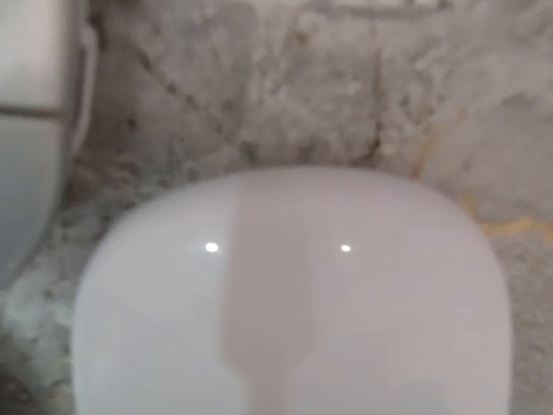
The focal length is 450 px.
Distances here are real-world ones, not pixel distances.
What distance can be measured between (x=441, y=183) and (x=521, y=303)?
0.027 metres

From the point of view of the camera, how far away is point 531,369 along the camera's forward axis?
7.9 centimetres

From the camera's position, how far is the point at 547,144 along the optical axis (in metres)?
0.062

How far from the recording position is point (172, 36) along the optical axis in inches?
2.14

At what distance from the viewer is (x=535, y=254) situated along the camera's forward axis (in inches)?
2.71

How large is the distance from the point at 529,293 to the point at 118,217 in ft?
0.213

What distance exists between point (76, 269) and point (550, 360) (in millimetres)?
82

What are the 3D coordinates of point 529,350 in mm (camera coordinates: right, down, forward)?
(45, 24, 77)

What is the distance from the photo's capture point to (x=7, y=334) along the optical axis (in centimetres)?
7.1

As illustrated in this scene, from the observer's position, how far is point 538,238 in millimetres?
68

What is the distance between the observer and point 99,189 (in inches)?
2.41

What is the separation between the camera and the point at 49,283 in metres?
0.067

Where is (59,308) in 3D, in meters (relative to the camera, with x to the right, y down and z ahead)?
(-0.034, 0.015, 0.069)

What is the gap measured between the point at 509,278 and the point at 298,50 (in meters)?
0.046

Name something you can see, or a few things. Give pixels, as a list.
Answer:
- white mouse [285, 407]
